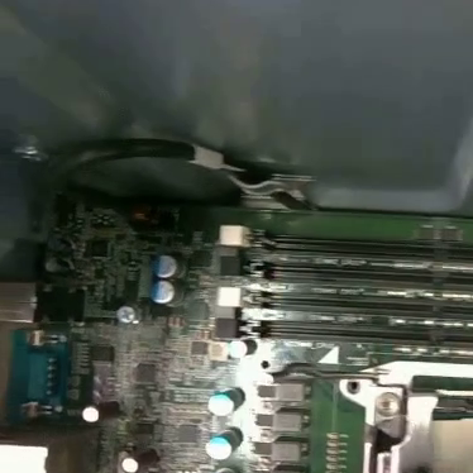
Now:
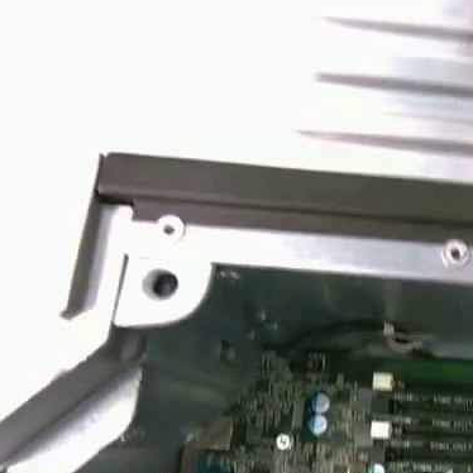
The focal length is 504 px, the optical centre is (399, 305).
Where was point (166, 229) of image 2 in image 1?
out of view
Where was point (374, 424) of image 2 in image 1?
[226, 289]
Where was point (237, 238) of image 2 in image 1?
out of view
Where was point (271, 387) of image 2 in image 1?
[111, 250]
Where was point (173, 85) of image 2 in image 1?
out of view
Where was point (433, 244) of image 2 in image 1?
out of view
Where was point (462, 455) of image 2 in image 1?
[349, 329]
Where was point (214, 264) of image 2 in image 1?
out of view
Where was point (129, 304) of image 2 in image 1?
out of view
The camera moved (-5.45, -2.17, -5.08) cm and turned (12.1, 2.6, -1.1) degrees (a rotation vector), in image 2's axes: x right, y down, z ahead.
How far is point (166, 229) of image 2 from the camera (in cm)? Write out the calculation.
In image 1: out of view, so can't triangulate
Estimated depth: about 8.7 cm
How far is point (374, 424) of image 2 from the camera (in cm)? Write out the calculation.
In image 1: (226, 289)
Lens distortion: small
Corrected for the turn = (226, 289) rotated by (-12.1, -2.6, 1.1) degrees = (196, 393)
Disparity in x = 196 - 374 = -178 px
Pixels from centre = 196 - 399 = -203 px
Depth = (focal length * move right - pixels from centre * move ahead) / disparity = (504 * (-5.45) - (-203) * (-5.08)) / (-178) = (-2746.8 - 1031.24) / (-178) = -3778.04 / (-178) = 21.2 cm
